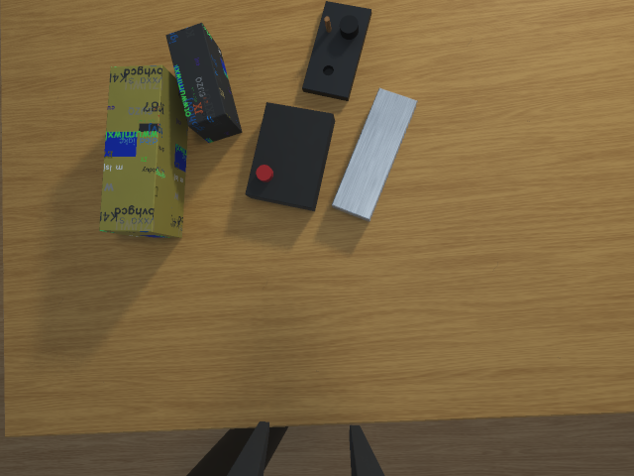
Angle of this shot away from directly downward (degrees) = 9
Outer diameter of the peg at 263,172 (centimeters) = 1.5
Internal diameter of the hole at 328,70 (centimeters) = 1.1
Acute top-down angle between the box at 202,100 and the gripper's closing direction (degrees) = 72
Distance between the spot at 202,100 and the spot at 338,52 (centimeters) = 14.4
